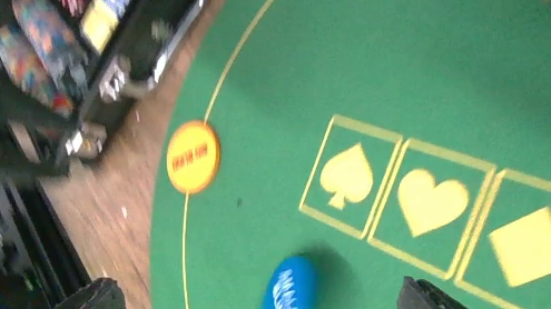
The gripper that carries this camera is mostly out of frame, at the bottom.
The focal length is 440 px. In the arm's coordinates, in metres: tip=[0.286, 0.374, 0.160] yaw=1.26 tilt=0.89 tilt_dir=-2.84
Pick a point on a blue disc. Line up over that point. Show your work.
Blue disc: at (287, 303)
Spot straight below the gripper: (434, 282)
Offset right in the picture ≈ -0.068 m
Offset up in the picture ≈ -0.011 m
Picture right, in the arm's axes = (cos(yaw), sin(yaw)) = (cos(1.26), sin(1.26)) = (0.306, 0.952)
Picture up, in the arm's axes = (-sin(yaw), cos(yaw)) = (-0.952, 0.306)
Move = offset right × picture right + offset up × picture up = -0.068 × (0.306, 0.952) + (-0.011) × (-0.952, 0.306) = (-0.010, -0.068) m
Goal = tip + move = (0.286, 0.374) + (-0.010, -0.068) = (0.276, 0.306) m
Distance to move = √((-0.010)² + (-0.068)²) = 0.069 m
Already lined up (within 0.02 m)? 0.069 ≥ 0.02, so no
